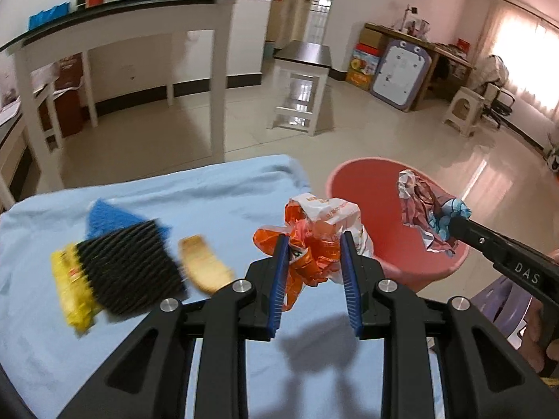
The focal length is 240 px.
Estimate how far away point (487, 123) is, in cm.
311.2
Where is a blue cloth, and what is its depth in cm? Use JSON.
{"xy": [310, 378], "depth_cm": 15.5}
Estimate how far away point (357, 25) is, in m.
2.321
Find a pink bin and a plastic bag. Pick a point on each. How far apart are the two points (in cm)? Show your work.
Pink bin: at (365, 181), depth: about 39.2 cm
Plastic bag: at (314, 223), depth: about 12.7 cm
Difference in the image plane: about 8.4 cm
Depth difference = 39.2 - 12.7 = 26.5 cm
Total distance = sqrt(difference in the image plane^2 + depth difference^2) = sqrt(8.4^2 + 26.5^2) = 27.8 cm
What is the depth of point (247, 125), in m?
1.443
